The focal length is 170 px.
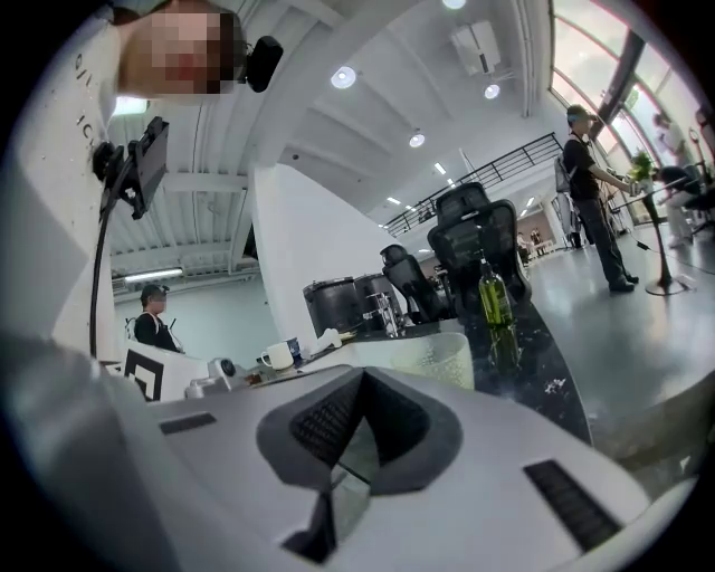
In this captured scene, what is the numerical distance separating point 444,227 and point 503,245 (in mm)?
343

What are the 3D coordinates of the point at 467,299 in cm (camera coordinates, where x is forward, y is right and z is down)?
(93.2, 65.5, 10.1)

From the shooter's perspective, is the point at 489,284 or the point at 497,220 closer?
the point at 489,284

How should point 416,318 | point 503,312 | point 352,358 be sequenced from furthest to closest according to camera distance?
point 416,318 > point 352,358 > point 503,312

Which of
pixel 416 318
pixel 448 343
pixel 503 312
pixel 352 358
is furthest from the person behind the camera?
pixel 416 318

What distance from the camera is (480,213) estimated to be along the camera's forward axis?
722 millimetres

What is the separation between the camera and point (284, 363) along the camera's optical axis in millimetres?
567

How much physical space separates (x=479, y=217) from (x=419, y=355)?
893mm

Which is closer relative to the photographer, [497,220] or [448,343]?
[448,343]

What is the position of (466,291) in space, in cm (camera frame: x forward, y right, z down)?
(92.9, 64.3, 4.6)

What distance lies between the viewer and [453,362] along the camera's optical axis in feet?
0.369

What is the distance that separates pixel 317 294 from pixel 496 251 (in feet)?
4.548

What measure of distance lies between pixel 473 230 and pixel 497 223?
0.138 m

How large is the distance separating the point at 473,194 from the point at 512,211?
0.226 meters

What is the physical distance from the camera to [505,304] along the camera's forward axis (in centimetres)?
31.4

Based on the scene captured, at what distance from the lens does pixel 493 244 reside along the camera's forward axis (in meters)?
0.757

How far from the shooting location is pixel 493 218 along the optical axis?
2.315 feet

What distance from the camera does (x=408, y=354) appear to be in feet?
0.542

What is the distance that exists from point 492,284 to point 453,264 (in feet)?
2.046

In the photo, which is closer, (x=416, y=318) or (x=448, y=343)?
(x=448, y=343)

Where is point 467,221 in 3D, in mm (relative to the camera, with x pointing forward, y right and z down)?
(769, 558, -323)

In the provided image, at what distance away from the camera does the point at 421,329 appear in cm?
59.5

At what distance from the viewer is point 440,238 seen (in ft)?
2.857
